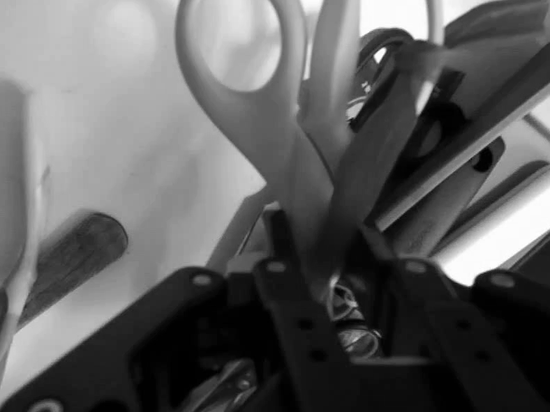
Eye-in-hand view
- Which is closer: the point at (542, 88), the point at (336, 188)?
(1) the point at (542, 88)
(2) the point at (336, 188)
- 2
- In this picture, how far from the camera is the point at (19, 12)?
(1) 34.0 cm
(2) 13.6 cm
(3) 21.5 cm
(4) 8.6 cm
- 3
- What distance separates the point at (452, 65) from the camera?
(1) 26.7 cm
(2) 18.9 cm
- 1
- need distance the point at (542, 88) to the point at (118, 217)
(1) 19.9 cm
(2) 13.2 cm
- 1
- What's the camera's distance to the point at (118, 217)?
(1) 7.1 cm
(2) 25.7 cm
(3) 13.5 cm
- 2
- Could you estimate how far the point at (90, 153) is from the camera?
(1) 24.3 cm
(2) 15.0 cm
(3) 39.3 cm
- 1
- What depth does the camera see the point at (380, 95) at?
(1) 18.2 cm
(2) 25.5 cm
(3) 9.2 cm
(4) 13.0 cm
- 2
